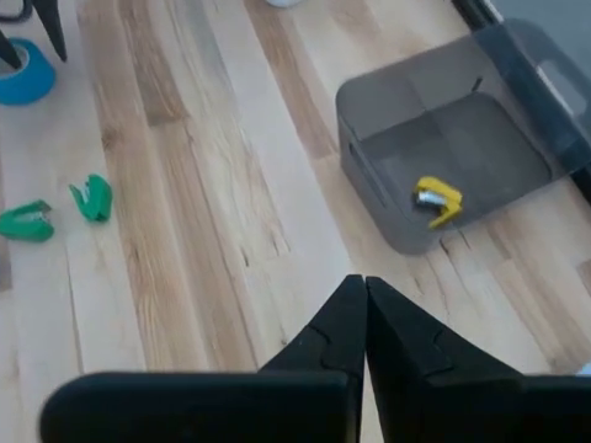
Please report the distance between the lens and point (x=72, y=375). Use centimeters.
30.8 cm from the camera.
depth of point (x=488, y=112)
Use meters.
0.386 m or so.
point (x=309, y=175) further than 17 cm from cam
yes
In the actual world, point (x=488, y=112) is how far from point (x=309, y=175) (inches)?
Just about 7.6 in.
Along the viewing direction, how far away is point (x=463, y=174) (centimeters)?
Roughly 36.1 cm from the viewpoint.
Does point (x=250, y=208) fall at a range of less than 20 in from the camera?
yes
